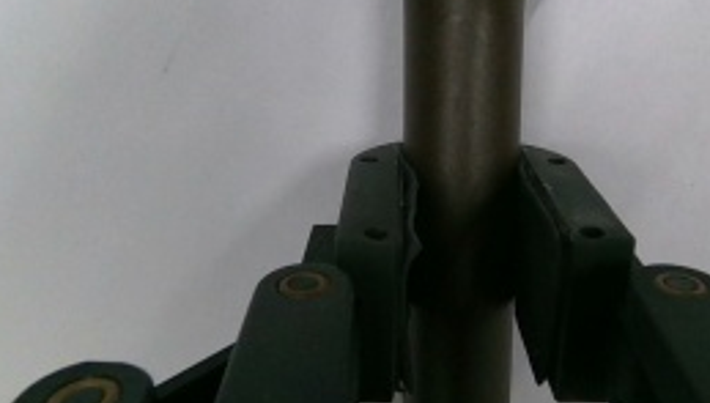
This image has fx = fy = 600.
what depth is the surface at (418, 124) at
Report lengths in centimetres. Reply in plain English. Maybe 8.3 cm.
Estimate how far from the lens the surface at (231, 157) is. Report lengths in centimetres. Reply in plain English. 11.0 cm from the camera.
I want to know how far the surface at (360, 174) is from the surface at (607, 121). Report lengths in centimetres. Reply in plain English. They're about 4.9 cm apart.
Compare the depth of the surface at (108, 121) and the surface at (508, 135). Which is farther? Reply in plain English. The surface at (108, 121) is the farther one.
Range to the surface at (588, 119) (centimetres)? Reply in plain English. Close to 10.3 cm.
